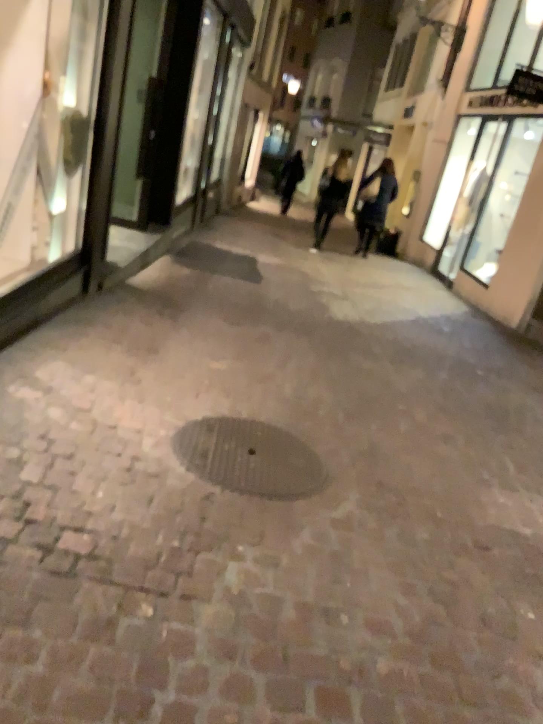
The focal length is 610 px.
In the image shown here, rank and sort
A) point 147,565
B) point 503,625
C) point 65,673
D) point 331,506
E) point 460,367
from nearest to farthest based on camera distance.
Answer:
point 65,673 < point 147,565 < point 503,625 < point 331,506 < point 460,367

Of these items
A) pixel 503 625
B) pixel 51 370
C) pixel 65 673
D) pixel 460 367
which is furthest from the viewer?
pixel 460 367

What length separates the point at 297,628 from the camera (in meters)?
1.71

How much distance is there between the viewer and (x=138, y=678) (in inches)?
56.3

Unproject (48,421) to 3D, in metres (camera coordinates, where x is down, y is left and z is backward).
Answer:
(0.28, 0.92, -2.53)

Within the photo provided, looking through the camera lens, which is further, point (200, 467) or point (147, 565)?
point (200, 467)

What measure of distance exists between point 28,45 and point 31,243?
1281 mm

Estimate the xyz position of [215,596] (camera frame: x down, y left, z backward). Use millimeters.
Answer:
(702, 161, -1764)

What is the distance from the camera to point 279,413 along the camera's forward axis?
3.26 metres

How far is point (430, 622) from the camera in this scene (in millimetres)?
1871

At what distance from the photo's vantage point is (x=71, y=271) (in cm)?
411

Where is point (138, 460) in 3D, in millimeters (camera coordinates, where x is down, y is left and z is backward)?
(422, 520, -2406)

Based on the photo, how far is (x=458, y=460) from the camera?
316cm

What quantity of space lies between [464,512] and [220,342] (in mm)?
2096

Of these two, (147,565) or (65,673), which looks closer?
(65,673)

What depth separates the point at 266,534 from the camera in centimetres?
213

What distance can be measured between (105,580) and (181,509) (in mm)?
468

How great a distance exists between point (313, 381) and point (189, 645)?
2410 mm

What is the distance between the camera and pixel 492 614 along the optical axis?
6.54 ft

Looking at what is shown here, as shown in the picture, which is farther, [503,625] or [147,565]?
[503,625]

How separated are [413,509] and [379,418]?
989 millimetres

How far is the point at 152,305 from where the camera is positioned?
462cm

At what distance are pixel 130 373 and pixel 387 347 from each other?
7.95ft
